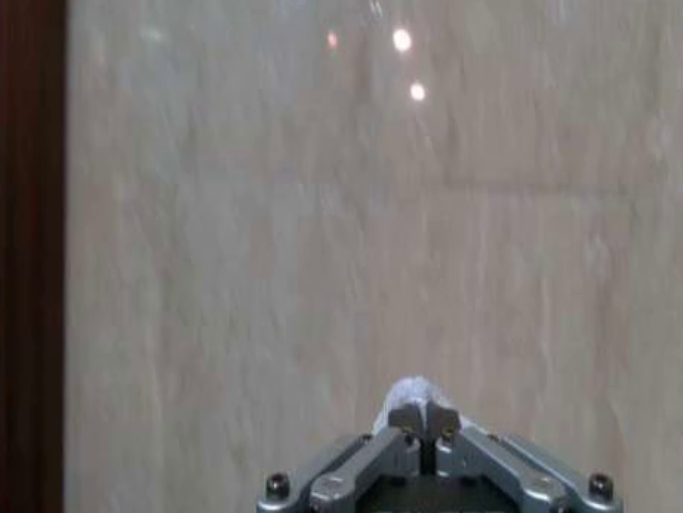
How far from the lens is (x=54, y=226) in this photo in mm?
379

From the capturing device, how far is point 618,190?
27.4 cm

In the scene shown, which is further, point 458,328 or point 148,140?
point 148,140

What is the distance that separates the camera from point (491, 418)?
11.64 inches

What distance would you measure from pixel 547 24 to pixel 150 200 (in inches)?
11.21

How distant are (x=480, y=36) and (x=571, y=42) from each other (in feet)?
0.18

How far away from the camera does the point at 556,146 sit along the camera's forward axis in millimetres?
284

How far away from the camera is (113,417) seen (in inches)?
14.62

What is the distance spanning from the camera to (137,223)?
1.200ft

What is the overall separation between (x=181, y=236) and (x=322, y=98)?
12.5 cm

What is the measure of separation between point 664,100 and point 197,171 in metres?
0.30

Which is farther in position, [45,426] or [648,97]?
[45,426]

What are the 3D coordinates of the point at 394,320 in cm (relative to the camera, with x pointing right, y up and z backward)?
(3.5, -3.2, -31.3)

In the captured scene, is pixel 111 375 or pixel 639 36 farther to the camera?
pixel 111 375

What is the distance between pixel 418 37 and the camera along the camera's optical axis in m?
0.31

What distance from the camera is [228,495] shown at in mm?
346

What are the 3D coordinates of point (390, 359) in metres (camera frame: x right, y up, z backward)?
(0.032, -0.051, -0.314)
